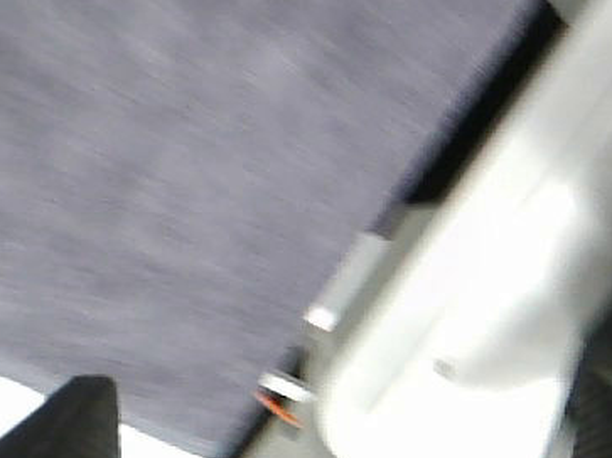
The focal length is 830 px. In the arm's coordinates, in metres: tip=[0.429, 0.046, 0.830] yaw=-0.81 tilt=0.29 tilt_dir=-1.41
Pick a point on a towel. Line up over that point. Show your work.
Towel: pixel (147, 103)
Where the gripper would land: (248, 150)
Offset right in the image ≈ -0.023 m
Offset up in the image ≈ 0.014 m
Image right, in the arm's axes = (cos(yaw), sin(yaw)) = (cos(-0.81), sin(-0.81)) = (0.689, -0.724)
Image up, in the arm's axes = (-sin(yaw), cos(yaw)) = (0.724, 0.689)
Move = offset right * image right + offset up * image up = -0.023 * (0.689, -0.724) + 0.014 * (0.724, 0.689) = (-0.006, 0.026) m
Target = tip + move = (0.429, 0.046) + (-0.006, 0.026) = (0.423, 0.072) m
Length of the move = sqrt((-0.006)^2 + 0.026^2) = 0.027 m
Lined up to begin with (within 0.02 m)? 0.027 >= 0.02, so no
